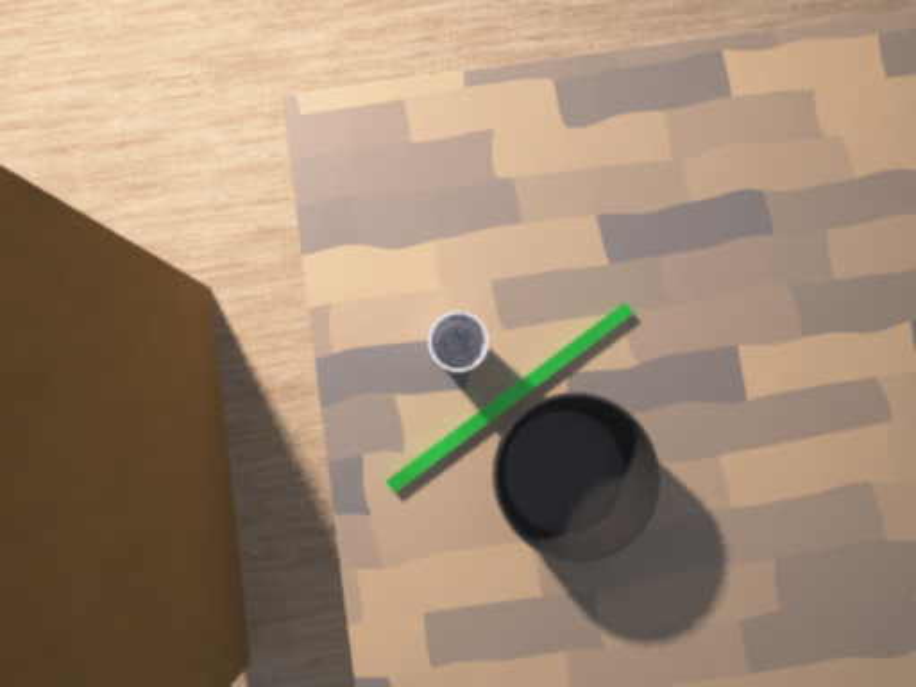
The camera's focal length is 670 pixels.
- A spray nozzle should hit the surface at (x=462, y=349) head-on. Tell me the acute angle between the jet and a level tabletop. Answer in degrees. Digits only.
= 90
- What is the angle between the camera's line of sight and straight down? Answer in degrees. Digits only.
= 7
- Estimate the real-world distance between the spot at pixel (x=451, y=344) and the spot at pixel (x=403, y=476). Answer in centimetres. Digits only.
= 13.0
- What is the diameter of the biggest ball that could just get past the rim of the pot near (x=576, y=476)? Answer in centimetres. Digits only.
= 13.4
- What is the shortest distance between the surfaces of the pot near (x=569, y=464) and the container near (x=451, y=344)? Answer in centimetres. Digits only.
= 5.5
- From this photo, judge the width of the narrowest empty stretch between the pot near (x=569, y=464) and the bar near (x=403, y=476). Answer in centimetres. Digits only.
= 1.6
